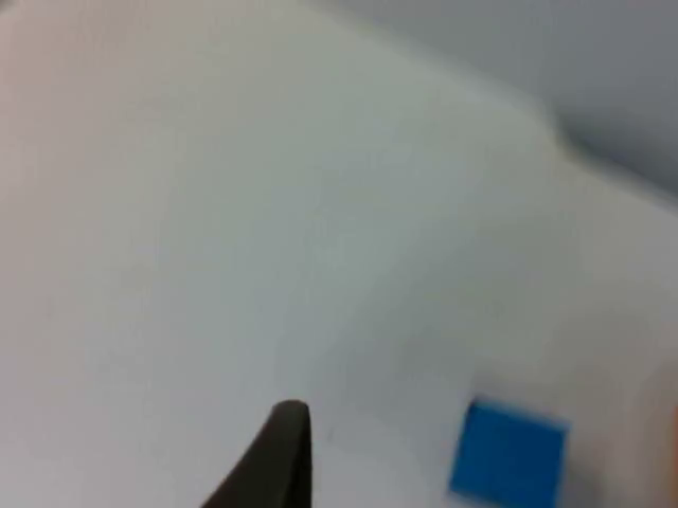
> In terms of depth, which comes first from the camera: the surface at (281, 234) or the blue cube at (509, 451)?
The blue cube at (509, 451), it seems.
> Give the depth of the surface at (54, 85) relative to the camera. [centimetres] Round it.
Its depth is about 47 centimetres.
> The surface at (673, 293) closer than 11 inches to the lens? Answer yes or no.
no
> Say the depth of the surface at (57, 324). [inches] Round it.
Depth: 15 inches.
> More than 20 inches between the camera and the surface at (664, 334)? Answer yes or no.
no
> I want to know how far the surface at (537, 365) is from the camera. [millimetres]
Roughly 359 millimetres.
